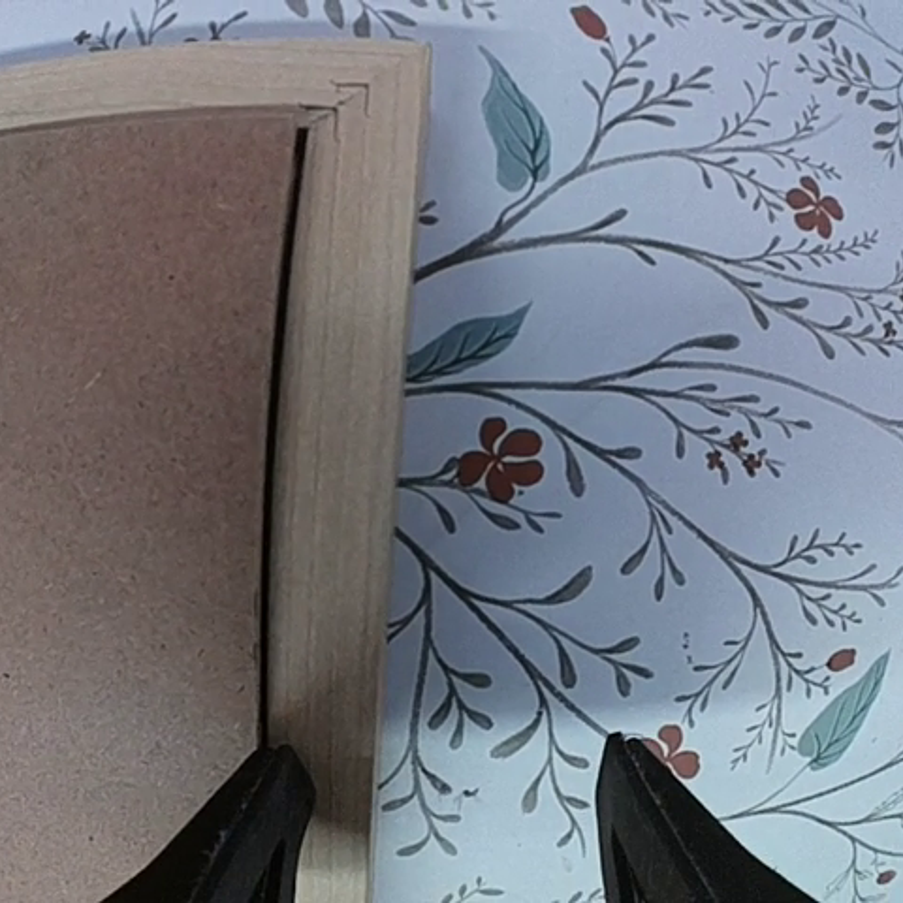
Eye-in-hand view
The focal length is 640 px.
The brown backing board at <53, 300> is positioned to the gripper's left.
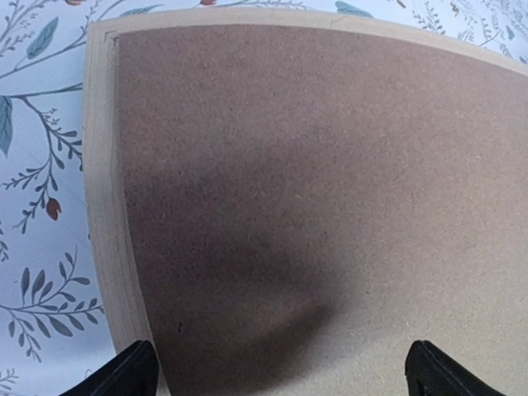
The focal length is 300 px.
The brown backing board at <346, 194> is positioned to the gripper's right.
